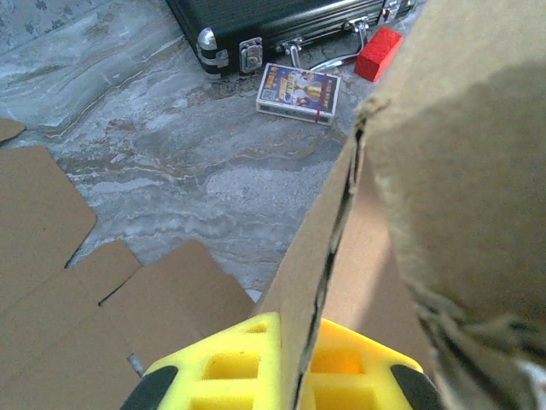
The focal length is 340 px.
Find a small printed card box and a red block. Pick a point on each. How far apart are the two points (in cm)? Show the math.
Small printed card box: at (298, 93), depth: about 37.6 cm
Red block: at (377, 53), depth: about 39.2 cm
Difference in the image plane: about 10.8 cm
Depth difference = 39.2 - 37.6 = 1.6 cm
Distance = sqrt(difference in the image plane^2 + depth difference^2) = sqrt(10.8^2 + 1.6^2) = 10.9 cm
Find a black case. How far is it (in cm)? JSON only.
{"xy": [281, 20], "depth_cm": 36.3}
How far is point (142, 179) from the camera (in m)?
0.34
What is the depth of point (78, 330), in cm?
28.5
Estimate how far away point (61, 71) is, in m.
0.39
